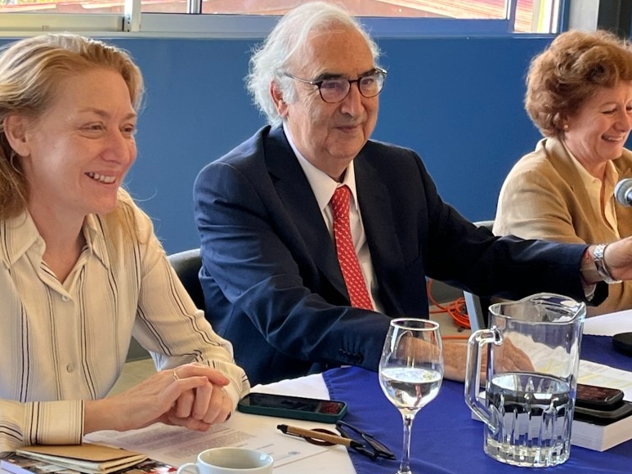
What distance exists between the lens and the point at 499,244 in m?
2.73

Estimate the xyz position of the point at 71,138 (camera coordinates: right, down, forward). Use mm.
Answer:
(-376, -152, 1889)

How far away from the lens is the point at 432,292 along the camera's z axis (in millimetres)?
5348

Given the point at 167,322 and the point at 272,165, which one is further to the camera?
the point at 272,165

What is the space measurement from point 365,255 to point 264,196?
0.29 m

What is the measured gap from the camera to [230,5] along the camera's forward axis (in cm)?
462

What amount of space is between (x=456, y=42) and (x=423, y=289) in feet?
9.18

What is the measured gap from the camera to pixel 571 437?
169 cm

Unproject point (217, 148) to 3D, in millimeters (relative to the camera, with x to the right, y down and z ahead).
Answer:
(-362, -325, 4483)

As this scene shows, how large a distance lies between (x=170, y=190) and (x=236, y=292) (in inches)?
82.4

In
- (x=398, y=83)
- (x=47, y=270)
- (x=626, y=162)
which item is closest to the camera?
(x=47, y=270)

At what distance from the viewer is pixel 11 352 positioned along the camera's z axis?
185 cm

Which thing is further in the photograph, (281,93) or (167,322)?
(281,93)

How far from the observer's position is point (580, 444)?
1.69 meters

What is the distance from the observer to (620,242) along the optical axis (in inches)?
99.0

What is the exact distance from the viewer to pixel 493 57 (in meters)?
5.44

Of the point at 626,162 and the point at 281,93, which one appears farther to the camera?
the point at 626,162

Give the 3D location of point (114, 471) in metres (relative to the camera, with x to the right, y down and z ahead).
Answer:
(-0.25, 0.29, 1.50)

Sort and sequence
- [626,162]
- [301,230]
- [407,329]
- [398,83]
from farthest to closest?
[398,83], [626,162], [301,230], [407,329]

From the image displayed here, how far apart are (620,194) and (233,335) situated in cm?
85

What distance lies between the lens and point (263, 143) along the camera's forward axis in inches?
99.1

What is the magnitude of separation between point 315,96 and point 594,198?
0.90m

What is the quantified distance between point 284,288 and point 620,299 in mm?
1004
